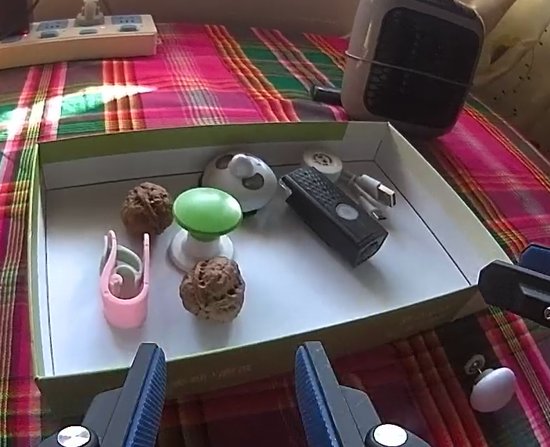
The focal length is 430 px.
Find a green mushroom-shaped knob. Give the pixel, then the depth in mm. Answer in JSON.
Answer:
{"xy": [207, 213], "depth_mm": 198}

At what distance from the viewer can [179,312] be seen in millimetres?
190

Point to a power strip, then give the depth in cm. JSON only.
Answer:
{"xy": [42, 46], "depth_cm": 34.9}

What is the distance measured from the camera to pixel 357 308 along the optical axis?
21.6 cm

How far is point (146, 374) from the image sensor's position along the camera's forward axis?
98 millimetres

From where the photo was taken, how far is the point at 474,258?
243 mm

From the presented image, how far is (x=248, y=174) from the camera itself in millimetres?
242

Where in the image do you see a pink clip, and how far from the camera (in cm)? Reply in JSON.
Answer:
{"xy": [125, 285], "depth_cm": 18.2}

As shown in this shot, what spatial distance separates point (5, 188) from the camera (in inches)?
8.85

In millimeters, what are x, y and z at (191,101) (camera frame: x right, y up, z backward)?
(-67, 101, -337)

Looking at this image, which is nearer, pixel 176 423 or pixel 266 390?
pixel 176 423

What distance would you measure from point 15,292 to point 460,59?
364 millimetres

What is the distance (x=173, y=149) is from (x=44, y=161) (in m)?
0.08

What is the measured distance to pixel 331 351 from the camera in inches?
7.08

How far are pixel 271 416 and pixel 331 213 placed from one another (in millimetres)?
112

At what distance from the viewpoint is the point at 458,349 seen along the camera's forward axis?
0.693ft

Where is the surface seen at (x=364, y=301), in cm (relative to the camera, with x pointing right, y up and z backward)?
(4.7, -4.1, -22.0)

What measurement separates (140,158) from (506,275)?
0.666 feet

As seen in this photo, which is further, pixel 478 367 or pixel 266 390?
pixel 478 367

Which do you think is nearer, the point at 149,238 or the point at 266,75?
the point at 149,238

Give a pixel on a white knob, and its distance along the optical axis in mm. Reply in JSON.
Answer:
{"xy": [491, 389], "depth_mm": 171}

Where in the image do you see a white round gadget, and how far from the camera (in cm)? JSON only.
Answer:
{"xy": [236, 177], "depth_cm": 24.2}
